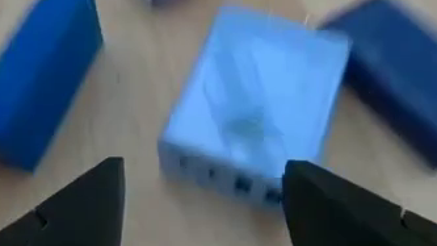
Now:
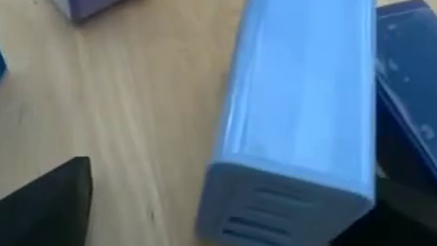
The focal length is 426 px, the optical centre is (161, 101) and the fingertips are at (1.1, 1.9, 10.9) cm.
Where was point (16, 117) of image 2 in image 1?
[114, 79]
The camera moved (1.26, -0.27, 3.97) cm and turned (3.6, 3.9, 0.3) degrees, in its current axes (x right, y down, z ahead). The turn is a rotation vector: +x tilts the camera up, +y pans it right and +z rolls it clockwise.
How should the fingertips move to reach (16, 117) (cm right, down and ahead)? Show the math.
In image 1: (114, 79)
Lens distortion: small
Without the rotation = (114, 79) rotated by (-3.6, -3.9, -0.3) degrees = (84, 106)
Shift in x = 84 − 16 = 68 px
Pixels from centre = 84 − 161 = -77 px
Depth = (focal length × move right − pixels from centre × move ahead) / shift = (426 × 1.26 − (-77) × 3.97) / 68 = (536.76 − (-305.69)) / 68 = 842.45 / 68 = 12.4 cm
Right of the camera = (x − centre x) × depth / focal length = (16 − 161) × 12.4 / 426 = -4.2 cm
Down from the camera = (y − centre y) × depth / focal length = (117 − 101) × 12.4 / 426 = 0.5 cm
From the fingertips = (right, down, depth) − fingertips = (-4.2, 0.5, 12.4) − (1.1, 1.9, 10.9) = (-5.3, -1.4, 1.5) cm
Would closing now pinch that exact spot? no
